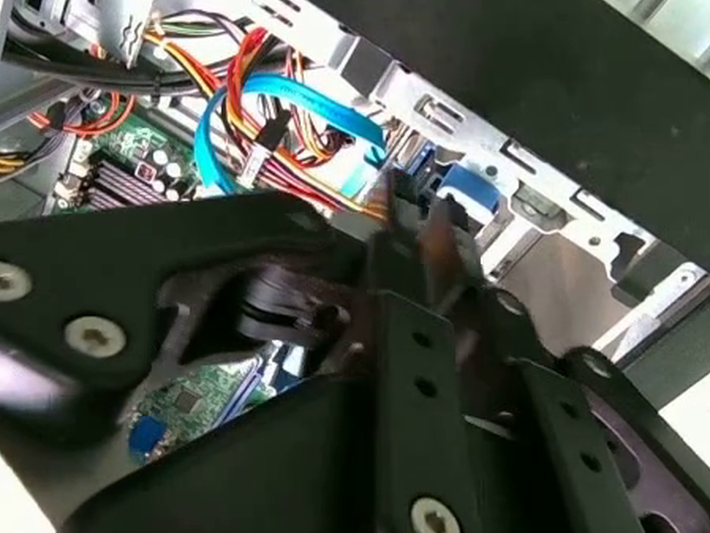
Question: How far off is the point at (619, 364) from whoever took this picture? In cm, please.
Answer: approximately 17.8 centimeters

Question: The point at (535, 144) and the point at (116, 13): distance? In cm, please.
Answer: approximately 20.8 centimeters

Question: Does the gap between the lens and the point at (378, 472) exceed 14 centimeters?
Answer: no

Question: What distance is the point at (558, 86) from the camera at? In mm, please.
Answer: approximately 139 millimeters

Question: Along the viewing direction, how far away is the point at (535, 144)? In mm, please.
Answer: approximately 147 millimeters

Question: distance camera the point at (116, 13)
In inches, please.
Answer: approximately 10.7 inches

